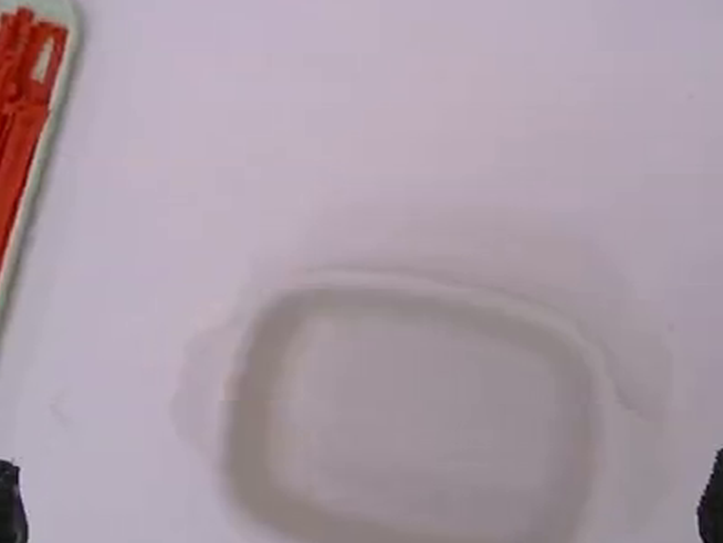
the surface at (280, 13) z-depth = 43.4 cm
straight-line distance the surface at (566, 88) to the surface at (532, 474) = 21.8 cm
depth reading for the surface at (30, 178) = 42.0 cm
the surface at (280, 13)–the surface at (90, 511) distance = 30.9 cm
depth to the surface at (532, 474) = 38.2 cm
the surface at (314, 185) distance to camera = 41.8 cm
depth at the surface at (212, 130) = 42.7 cm
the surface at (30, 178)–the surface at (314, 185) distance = 16.9 cm
